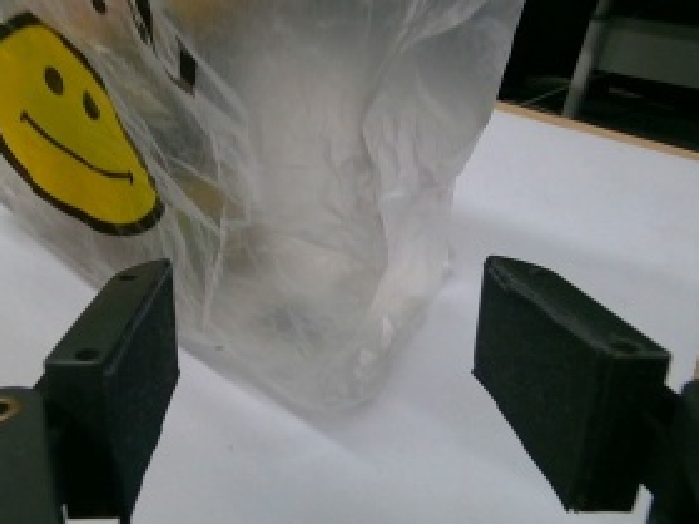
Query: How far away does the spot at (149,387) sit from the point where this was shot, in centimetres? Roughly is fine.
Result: ~8 cm
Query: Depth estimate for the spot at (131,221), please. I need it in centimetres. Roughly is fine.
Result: ~24 cm
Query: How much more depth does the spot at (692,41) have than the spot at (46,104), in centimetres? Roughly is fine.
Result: ~127 cm
